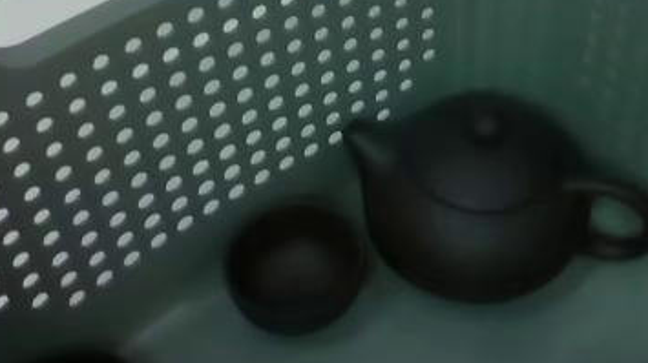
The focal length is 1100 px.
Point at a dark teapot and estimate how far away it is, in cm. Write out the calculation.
Pixel: (480, 192)
Opposite edges: (481, 93), (532, 289)
Apparent span = sqrt((532 - 481)**2 + (289 - 93)**2) = 203 px
Real span ~ 7.2 cm
Distance from the camera = focal length * real span / apparent span = 1100 * 7.2 / 203 = 39.0 cm
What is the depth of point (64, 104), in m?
0.314
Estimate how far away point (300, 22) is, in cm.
35.9
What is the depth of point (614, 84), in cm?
39.1
